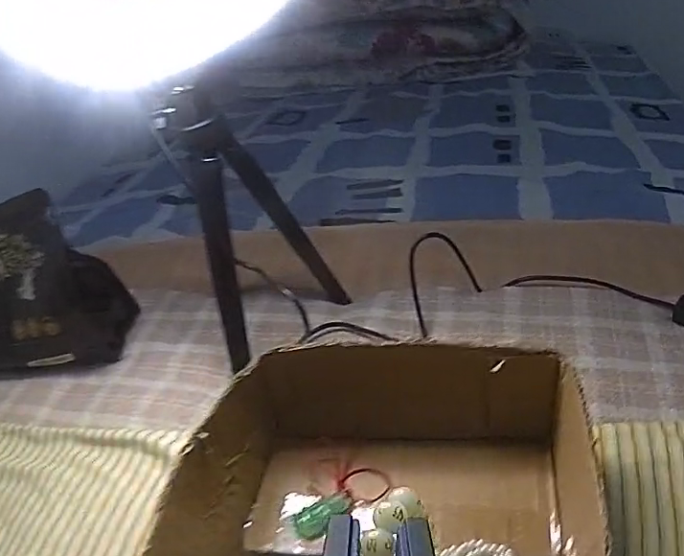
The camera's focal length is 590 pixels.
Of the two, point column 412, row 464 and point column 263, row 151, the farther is point column 263, row 151.
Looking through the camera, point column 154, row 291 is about 52.2 centimetres away.
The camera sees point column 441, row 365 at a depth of 28.9 centimetres.
